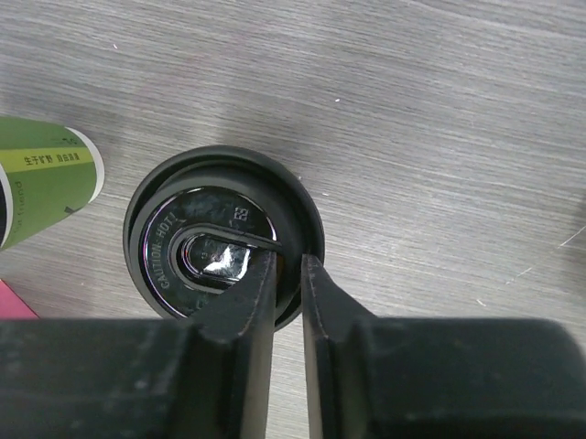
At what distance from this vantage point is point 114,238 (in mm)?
278

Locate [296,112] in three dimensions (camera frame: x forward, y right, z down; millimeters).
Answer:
(242, 1, -72)

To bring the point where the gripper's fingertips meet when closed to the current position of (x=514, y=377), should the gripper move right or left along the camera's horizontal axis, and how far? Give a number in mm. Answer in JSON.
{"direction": "right", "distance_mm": 22}

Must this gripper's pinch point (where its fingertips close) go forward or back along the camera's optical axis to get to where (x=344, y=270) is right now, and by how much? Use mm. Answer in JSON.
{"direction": "forward", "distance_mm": 120}

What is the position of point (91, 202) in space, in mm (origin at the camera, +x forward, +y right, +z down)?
(272, -156, -13)

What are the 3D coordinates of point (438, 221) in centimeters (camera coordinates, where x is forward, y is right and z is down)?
(25.4, 10.2, 0.2)

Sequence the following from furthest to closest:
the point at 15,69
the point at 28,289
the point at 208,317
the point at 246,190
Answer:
1. the point at 28,289
2. the point at 15,69
3. the point at 246,190
4. the point at 208,317

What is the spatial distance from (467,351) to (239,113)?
0.772 ft

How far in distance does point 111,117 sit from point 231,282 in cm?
17.8

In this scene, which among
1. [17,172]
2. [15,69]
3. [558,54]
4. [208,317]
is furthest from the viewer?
[15,69]

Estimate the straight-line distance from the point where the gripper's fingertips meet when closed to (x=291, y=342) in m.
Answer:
0.162

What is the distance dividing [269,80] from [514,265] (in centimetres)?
21.8

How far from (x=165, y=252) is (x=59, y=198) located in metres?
0.111

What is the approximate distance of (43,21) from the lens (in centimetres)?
24.0

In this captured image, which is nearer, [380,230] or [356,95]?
[356,95]

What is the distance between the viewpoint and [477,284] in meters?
0.264

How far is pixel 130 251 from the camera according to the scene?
150 millimetres

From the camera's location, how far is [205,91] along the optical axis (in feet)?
0.800

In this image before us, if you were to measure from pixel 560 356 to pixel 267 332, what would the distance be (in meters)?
0.080

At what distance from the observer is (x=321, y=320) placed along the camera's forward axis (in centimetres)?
7.8

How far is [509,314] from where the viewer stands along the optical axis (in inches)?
10.56

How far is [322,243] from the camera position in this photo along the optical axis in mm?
158

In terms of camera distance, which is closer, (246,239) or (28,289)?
(246,239)

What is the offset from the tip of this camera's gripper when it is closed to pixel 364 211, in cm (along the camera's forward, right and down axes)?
(10.7, 5.3, -2.3)

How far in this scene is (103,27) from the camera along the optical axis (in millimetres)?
238

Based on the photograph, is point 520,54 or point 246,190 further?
point 520,54

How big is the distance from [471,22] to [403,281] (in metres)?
0.177
